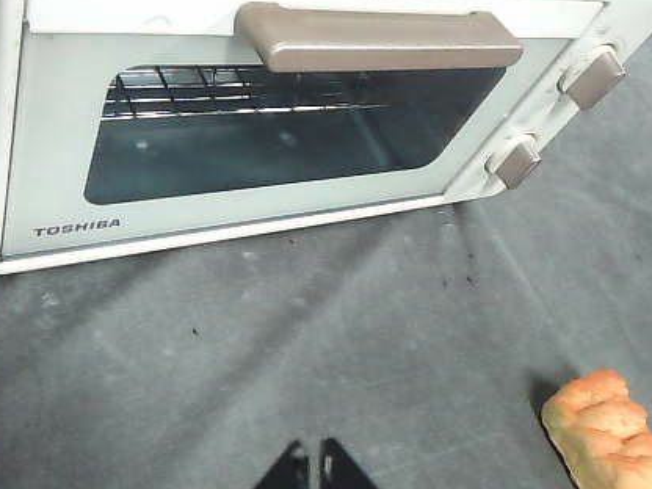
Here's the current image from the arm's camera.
Operator: Distance from camera: which is greater, the spot at (166,474) or the beige bar handle at (375,38)?
Robot: spot at (166,474)
Operator: Quick check: how far is the spot at (166,474) from the beige bar handle at (375,38), in millimeters? No need to be exact. Leave out the unit.
Robot: 223
Operator: nearer the camera? the spot at (101,337) or the spot at (223,41)
Robot: spot at (223,41)
Operator: Estimate how far from the lens the spot at (217,398) is. (Unit: millimeters) No need to be exact. Leave out the unit.
Robot: 377
Operator: Hey, which is nearer the camera, the spot at (405,7) or the spot at (311,213)?
Robot: spot at (405,7)
